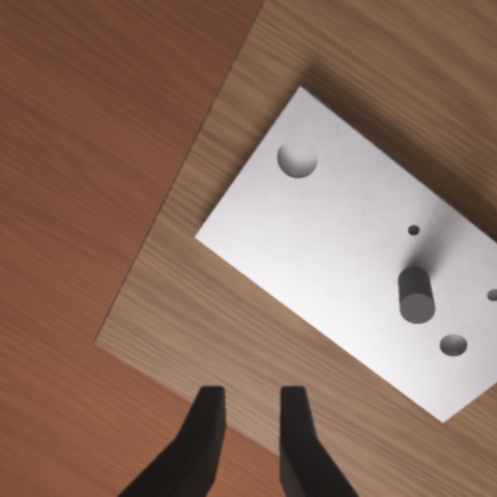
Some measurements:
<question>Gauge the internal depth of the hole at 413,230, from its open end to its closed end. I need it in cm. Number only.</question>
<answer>0.7</answer>
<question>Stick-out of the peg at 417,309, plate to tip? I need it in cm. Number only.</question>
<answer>3.0</answer>
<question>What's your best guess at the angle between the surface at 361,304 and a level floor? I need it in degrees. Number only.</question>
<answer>0</answer>
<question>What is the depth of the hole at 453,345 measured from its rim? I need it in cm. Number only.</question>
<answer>0.6</answer>
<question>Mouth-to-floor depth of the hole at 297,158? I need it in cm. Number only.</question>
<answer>0.4</answer>
